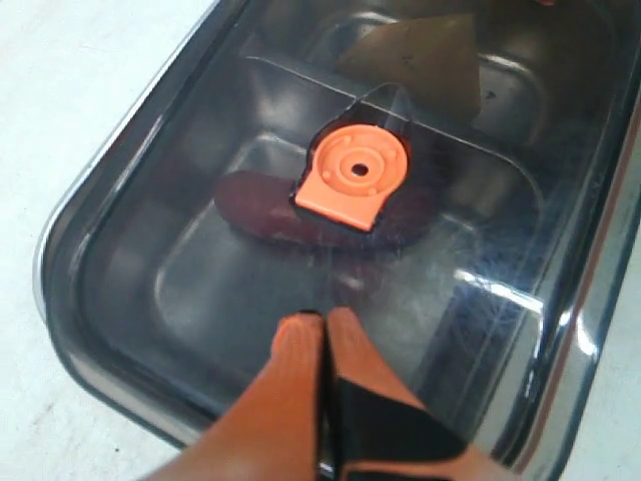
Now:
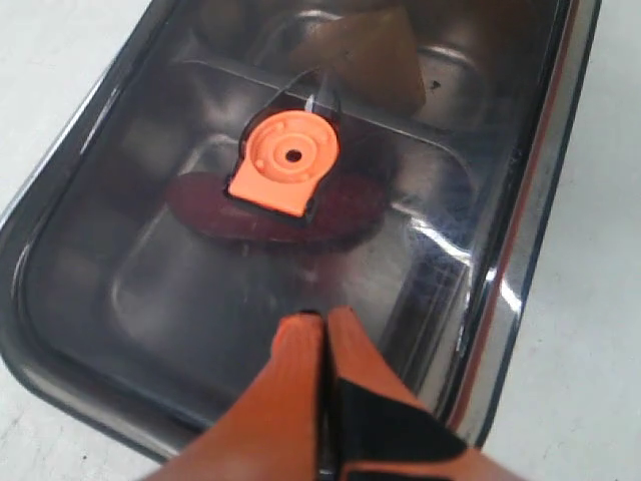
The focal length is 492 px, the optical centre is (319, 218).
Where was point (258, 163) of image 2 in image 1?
[325, 174]
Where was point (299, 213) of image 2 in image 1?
[367, 228]
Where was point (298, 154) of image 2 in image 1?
[365, 168]
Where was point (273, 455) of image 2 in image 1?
on the gripper
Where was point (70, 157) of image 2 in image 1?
[132, 151]
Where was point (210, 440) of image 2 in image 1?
on the gripper
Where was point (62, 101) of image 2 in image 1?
[113, 89]
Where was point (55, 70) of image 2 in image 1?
[107, 57]
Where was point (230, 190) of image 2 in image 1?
[297, 199]
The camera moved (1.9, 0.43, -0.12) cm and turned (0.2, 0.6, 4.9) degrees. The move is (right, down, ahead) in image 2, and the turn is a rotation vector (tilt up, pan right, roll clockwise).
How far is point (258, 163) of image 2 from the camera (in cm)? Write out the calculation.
Match in image 1: (325, 174)
Lens distortion: small
Corrected for the turn = (325, 174) rotated by (-0.2, -0.6, -4.9) degrees = (316, 176)
Shift in x = 316 − 258 = 58 px
Pixels from centre = 316 − 319 = -3 px
Depth = (focal length × move right − pixels from centre × move ahead) ÷ shift = (492 × 1.9 − (-3) × (-0.12)) ÷ 58 = (934.8 − 0.36) ÷ 58 = 934.44 ÷ 58 = 16.1 cm
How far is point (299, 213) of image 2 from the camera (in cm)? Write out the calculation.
Match in image 1: (367, 228)
Lens distortion: small
Corrected for the turn = (367, 228) rotated by (-0.2, -0.6, -4.9) degrees = (363, 226)
Shift in x = 363 − 299 = 64 px
Pixels from centre = 363 − 319 = 44 px
Depth = (focal length × move right − pixels from centre × move ahead) ÷ shift = (492 × 1.9 − 44 × (-0.12)) ÷ 64 = (934.8 − (-5.28)) ÷ 64 = 940.08 ÷ 64 = 14.7 cm
